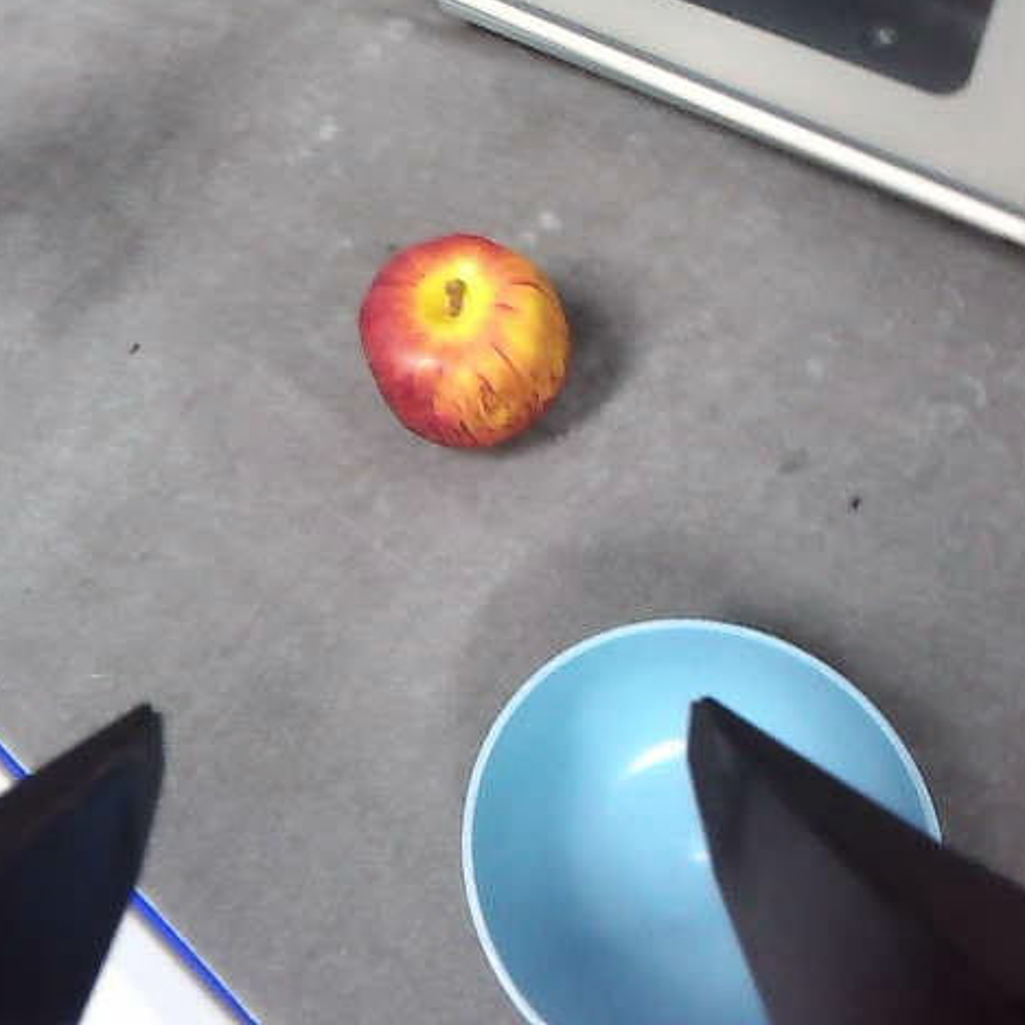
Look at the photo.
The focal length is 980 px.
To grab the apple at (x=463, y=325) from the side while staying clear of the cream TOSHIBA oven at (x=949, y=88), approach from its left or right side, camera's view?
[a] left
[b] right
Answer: [a]
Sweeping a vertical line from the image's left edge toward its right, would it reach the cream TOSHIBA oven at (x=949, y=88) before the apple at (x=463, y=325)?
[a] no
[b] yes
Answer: [a]
